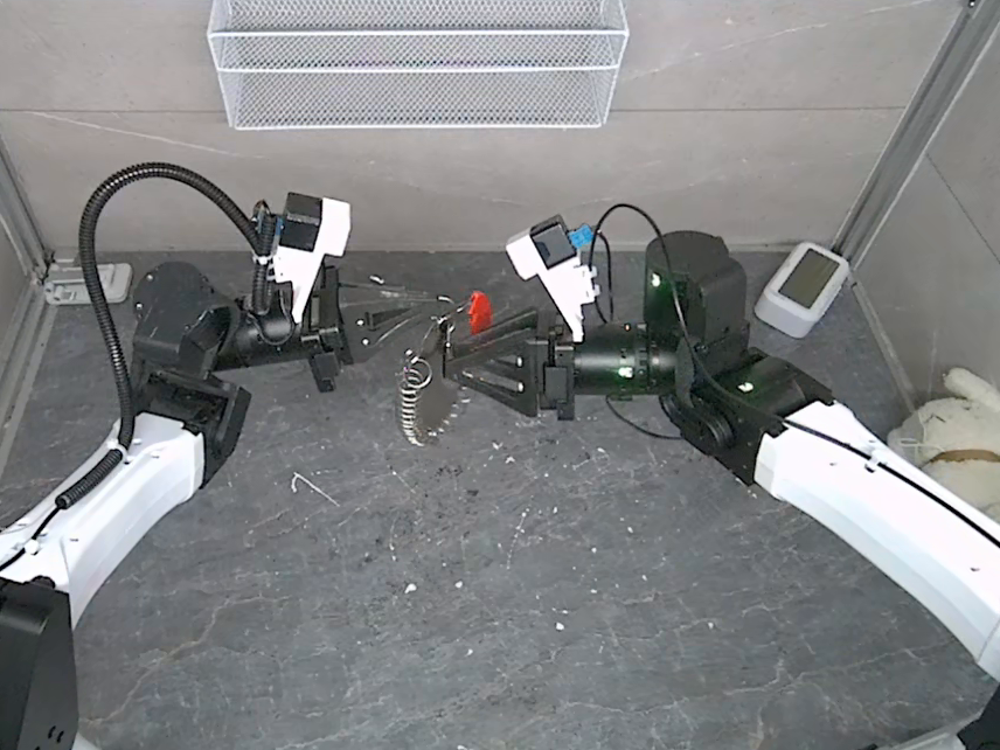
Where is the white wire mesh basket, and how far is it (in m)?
(282, 60), 0.963 m
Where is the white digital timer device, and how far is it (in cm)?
(794, 301), 112.7 cm
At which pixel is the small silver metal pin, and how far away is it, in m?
(297, 476), 1.002 m
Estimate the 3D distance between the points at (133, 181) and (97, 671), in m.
0.559
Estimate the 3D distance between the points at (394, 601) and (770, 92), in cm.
77.0
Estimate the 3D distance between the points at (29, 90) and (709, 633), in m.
1.018
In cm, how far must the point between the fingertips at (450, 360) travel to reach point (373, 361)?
6.6
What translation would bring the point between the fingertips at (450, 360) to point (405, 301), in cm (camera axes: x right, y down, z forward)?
-3.7, -4.7, -4.7
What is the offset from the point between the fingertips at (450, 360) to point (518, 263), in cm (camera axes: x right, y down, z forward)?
4.9, -7.6, -5.2
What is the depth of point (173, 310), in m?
0.591
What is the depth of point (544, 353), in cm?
63.9
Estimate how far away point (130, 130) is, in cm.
110.8
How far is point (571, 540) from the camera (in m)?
0.953
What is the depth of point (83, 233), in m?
0.553
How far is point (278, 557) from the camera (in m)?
0.940
